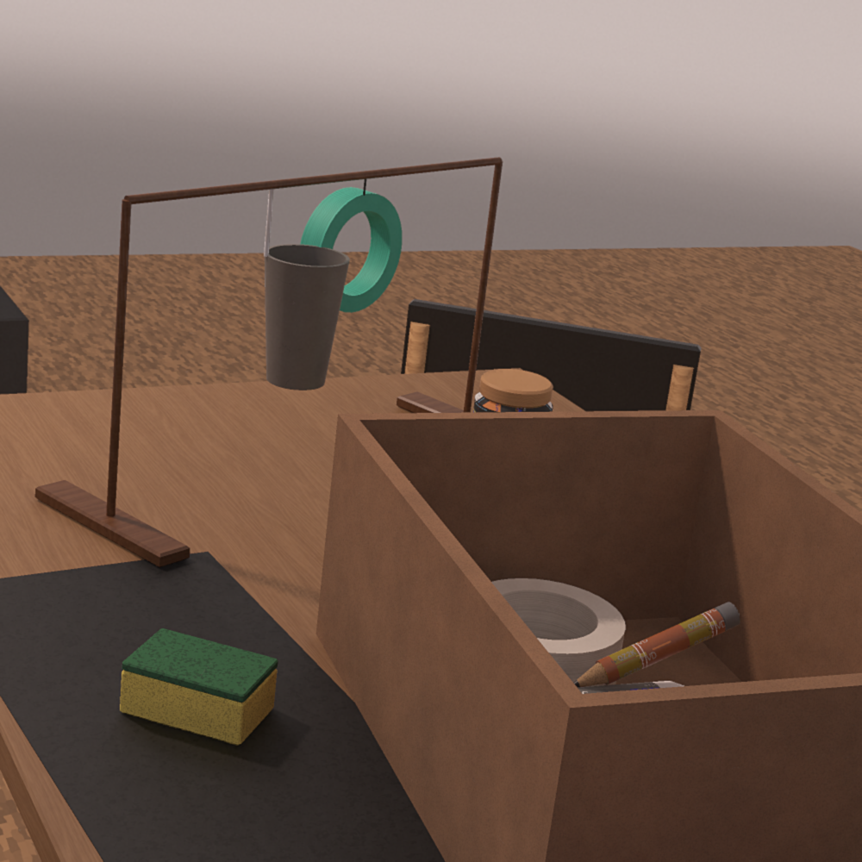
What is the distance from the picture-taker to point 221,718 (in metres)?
1.04

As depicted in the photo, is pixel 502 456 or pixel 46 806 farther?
pixel 502 456

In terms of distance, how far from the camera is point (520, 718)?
849mm

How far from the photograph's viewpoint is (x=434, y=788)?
3.185ft

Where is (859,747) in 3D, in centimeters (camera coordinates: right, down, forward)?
(22.3, 16.5, 86.4)

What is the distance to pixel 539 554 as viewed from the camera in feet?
4.02

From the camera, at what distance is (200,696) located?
104.2 centimetres

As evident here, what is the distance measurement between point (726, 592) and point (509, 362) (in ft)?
3.89

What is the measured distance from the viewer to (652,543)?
1255 mm

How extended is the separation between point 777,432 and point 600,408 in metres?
2.42

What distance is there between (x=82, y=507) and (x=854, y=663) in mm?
620

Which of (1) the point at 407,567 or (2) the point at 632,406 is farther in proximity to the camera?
(2) the point at 632,406

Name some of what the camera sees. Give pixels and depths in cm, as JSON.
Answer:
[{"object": "sponge", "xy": [198, 686], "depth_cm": 104.0}]

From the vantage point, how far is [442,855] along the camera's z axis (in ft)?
3.15

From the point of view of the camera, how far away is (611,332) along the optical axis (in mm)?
2347

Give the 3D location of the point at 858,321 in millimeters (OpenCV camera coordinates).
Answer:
(1531, -394, 5944)

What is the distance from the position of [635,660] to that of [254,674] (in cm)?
24.5
